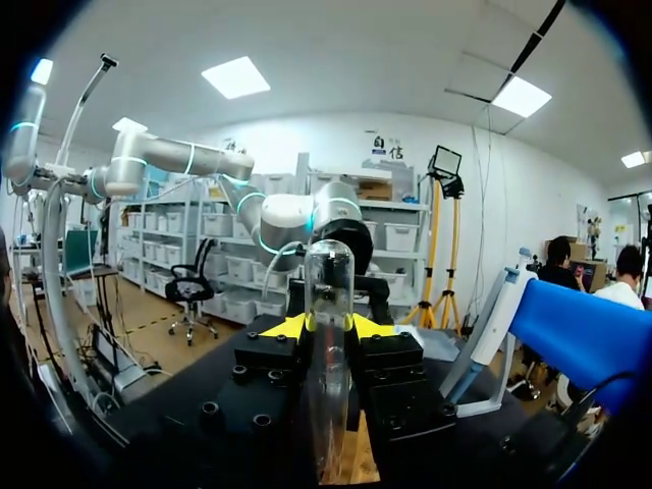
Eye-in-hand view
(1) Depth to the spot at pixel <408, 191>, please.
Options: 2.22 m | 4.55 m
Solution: 2.22 m
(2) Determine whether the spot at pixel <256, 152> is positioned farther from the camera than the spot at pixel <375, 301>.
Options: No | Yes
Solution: Yes
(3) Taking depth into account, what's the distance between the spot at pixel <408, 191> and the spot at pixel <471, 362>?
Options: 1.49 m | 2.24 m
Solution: 2.24 m
